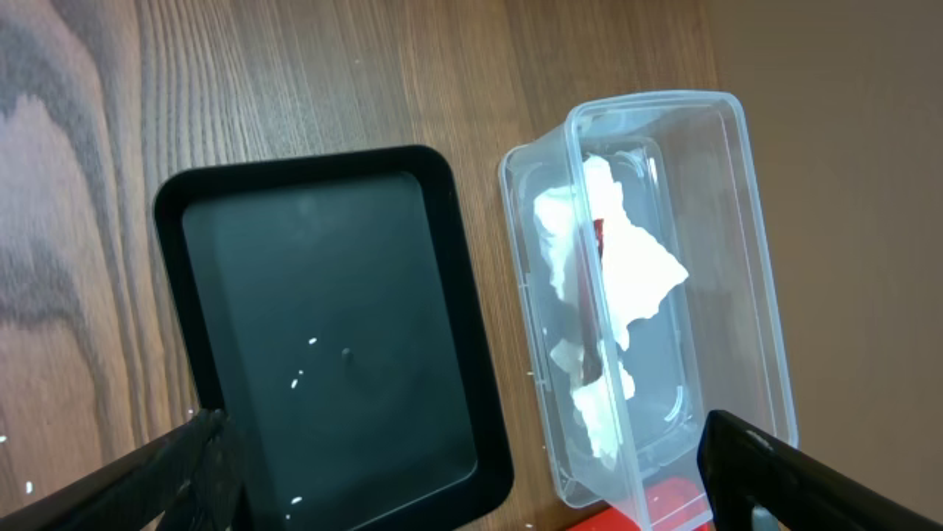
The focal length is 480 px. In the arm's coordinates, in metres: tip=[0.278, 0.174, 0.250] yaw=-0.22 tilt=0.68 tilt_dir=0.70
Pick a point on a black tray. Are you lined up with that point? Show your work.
Black tray: at (313, 244)
Going straight down, the gripper lands at: (300, 337)
Error right in the image ≈ 0.006 m
Error up in the image ≈ 0.066 m
Image right, in the arm's axes = (cos(yaw), sin(yaw)) = (cos(-0.22), sin(-0.22)) = (0.976, -0.218)
Image up, in the arm's axes = (-sin(yaw), cos(yaw)) = (0.218, 0.976)
Move = error right × image right + error up × image up = 0.006 × (0.976, -0.218) + 0.066 × (0.218, 0.976) = (0.020, 0.063) m
New position = tip + move = (0.278, 0.174) + (0.020, 0.063) = (0.298, 0.237) m
Length of the move = √(0.020² + 0.063²) = 0.066 m
Lined up (within 0.02 m)? 0.066 ≥ 0.02, so no
